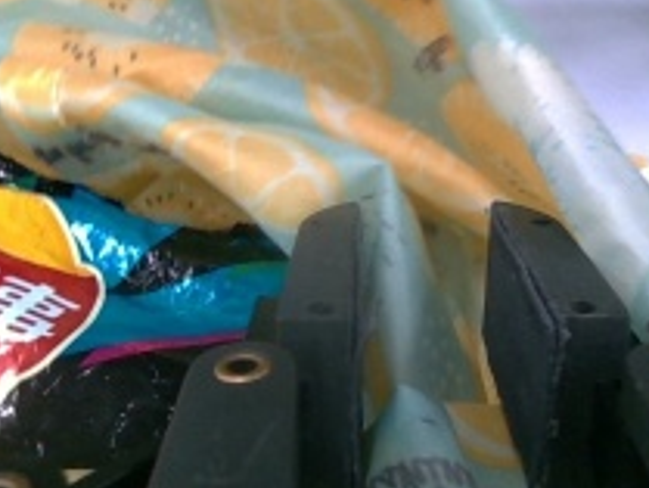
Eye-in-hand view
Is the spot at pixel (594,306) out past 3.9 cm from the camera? yes
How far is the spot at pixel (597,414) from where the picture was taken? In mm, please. It's about 73 mm away.
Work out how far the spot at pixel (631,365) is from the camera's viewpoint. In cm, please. Estimated at 6.7 cm.
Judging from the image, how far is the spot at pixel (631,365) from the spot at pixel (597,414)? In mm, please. ~9 mm
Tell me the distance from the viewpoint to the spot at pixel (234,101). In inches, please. Roughly 5.3 in from the viewpoint.
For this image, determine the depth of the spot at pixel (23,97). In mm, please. Depth: 129 mm.
